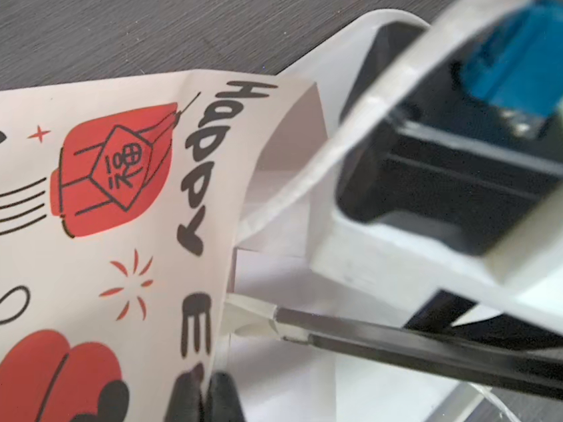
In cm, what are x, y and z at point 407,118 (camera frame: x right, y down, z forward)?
(2.0, -1.4, 7.6)

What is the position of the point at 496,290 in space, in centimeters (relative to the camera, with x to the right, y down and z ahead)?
(3.7, 1.2, 9.1)

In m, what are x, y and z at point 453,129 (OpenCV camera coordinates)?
(0.027, -0.013, 0.076)

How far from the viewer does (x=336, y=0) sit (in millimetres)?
402

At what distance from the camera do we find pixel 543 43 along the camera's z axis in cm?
7.1

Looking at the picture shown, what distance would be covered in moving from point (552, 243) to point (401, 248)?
0.022m

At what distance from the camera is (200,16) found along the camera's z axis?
384 millimetres

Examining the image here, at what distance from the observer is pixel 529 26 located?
70mm

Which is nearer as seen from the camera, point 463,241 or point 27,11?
point 463,241

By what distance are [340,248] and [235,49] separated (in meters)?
0.316

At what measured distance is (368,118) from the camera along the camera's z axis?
8.0 centimetres

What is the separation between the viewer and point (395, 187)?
0.081 m

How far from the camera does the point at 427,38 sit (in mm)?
81

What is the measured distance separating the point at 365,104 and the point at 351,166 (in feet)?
0.035

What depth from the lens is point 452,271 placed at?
0.298ft

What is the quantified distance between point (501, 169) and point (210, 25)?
0.351 meters

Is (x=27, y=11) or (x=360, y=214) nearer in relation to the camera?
(x=360, y=214)

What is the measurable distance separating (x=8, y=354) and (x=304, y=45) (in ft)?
1.027

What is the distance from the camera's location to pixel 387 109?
78 millimetres
